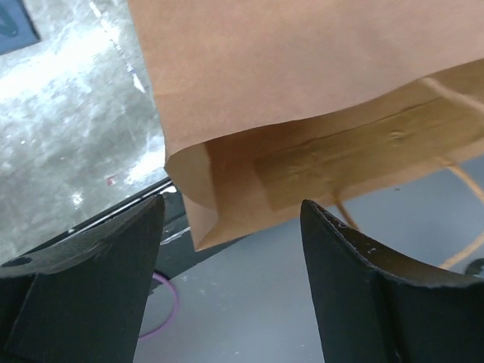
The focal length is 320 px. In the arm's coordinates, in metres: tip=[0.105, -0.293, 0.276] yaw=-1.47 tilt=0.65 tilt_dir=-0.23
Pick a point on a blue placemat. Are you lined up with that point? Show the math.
Blue placemat: at (8, 30)
Spot straight below the gripper: (190, 125)
Offset right in the picture ~ -0.184 m
Offset up in the picture ~ 0.103 m
Picture right, in the arm's axes = (cos(yaw), sin(yaw)) = (cos(-1.47), sin(-1.47)) = (0.101, -0.995)
Picture up, in the arm's axes = (-sin(yaw), cos(yaw)) = (0.995, 0.101)
Move = offset right * picture right + offset up * picture up = -0.184 * (0.101, -0.995) + 0.103 * (0.995, 0.101) = (0.084, 0.193) m
Target = tip + move = (0.105, -0.293) + (0.084, 0.193) = (0.189, -0.100) m
Length of the move = sqrt(0.084**2 + 0.193**2) = 0.210 m
Lined up (within 0.02 m)? 0.210 >= 0.02, so no
